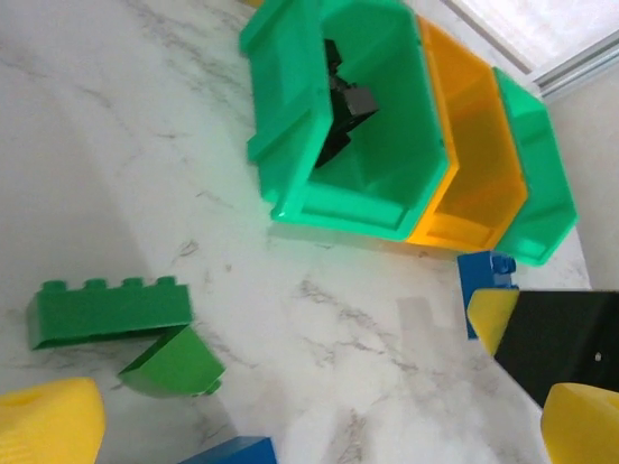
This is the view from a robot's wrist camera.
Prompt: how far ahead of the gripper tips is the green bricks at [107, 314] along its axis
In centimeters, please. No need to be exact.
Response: 8 cm

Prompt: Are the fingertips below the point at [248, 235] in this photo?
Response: yes

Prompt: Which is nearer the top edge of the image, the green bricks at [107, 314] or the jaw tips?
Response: the green bricks at [107, 314]

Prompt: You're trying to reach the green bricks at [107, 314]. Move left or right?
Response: left

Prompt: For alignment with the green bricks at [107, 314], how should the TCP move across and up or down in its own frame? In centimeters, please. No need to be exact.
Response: left 9 cm; down 4 cm

